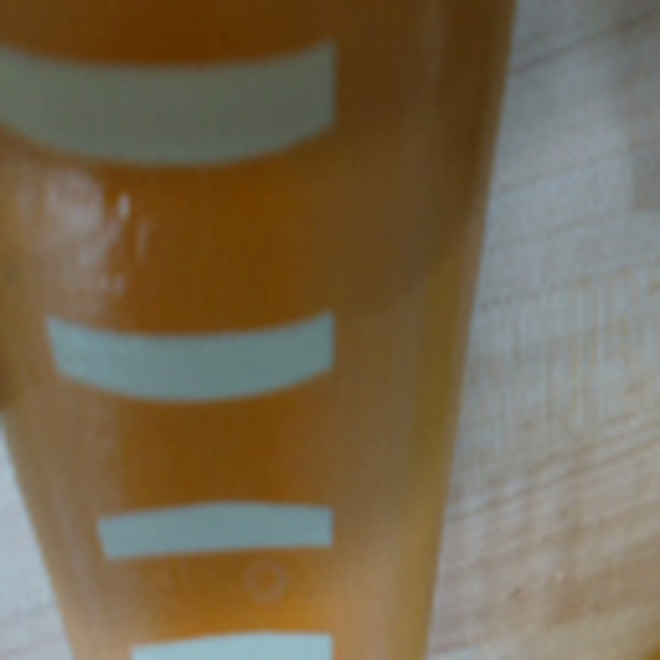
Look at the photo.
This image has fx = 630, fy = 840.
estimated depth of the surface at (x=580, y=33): 7 cm
